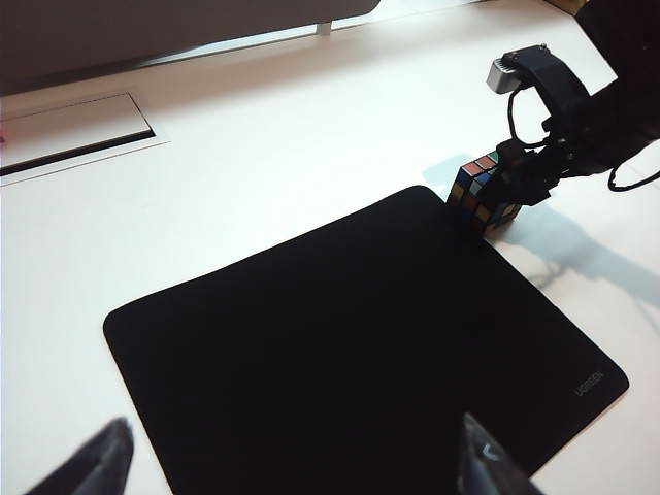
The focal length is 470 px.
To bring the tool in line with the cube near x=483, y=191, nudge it right.
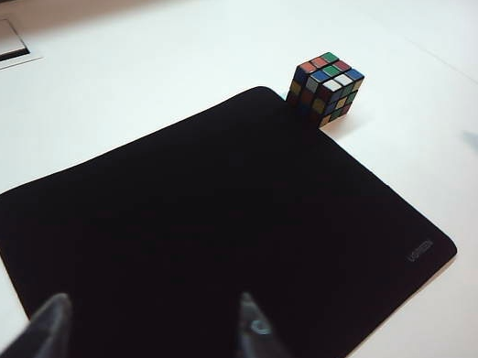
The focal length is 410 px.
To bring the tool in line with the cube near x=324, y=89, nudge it right.
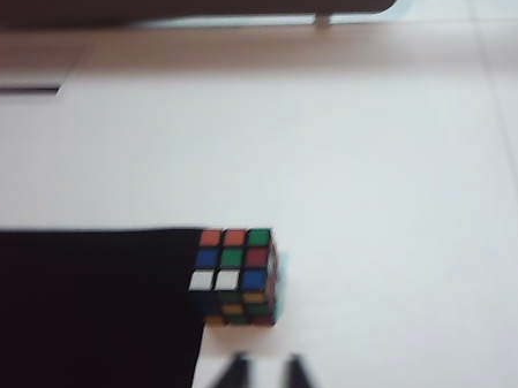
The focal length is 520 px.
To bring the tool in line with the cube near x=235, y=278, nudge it left.
